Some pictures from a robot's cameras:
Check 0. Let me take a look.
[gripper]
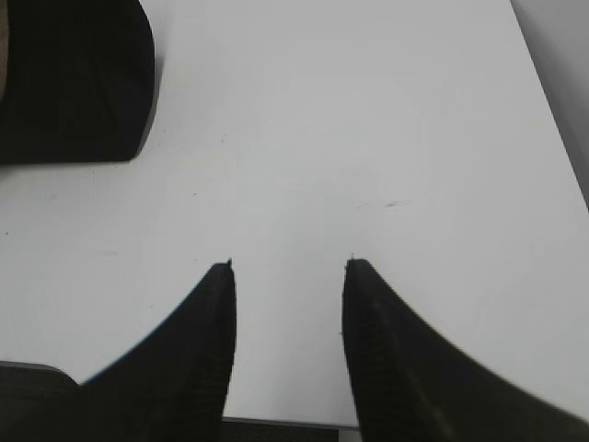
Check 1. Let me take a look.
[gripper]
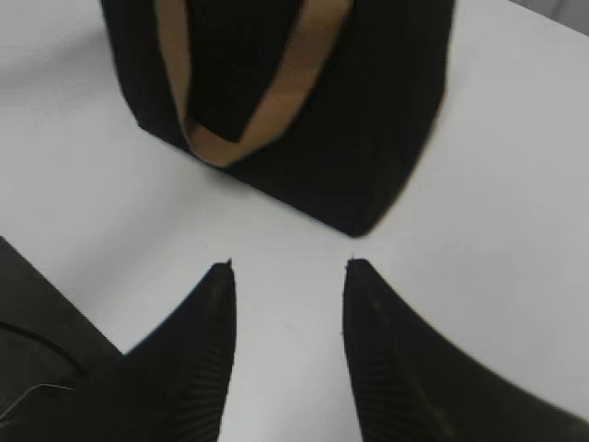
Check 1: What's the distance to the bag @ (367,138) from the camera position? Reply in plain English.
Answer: It's roughly 0.306 meters from the lens.
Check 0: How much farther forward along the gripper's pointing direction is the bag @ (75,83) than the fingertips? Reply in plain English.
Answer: 0.273 meters or so.
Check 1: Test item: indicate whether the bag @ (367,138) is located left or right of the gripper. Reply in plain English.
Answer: Hmm, right.
